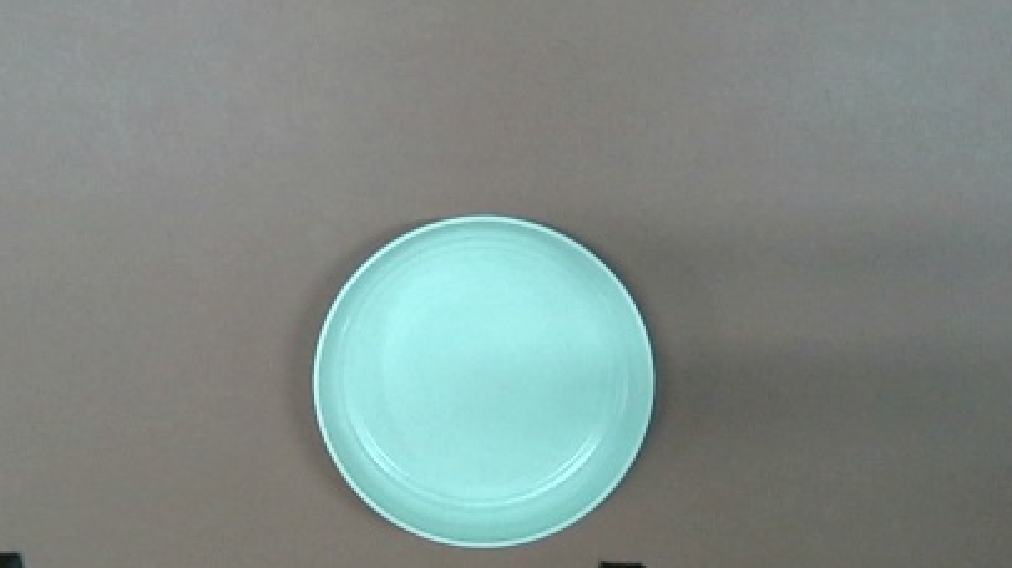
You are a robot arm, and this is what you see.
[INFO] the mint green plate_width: 19.8 centimeters.
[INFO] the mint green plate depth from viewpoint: 58.7 centimeters.
